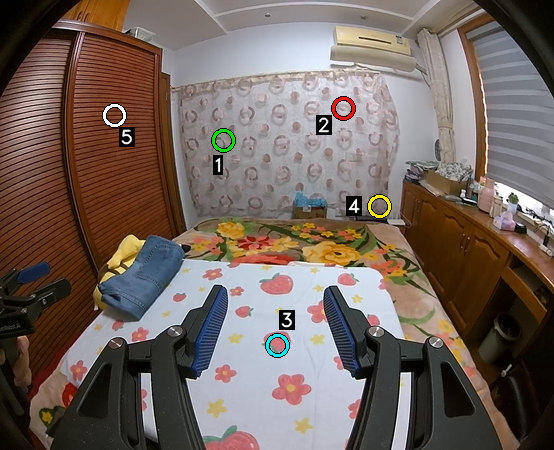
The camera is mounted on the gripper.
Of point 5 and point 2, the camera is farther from point 2.
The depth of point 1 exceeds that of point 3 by 155.3cm.
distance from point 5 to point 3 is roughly 104.9cm
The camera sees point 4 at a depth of 198.0cm.
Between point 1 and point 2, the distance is 118.8cm.
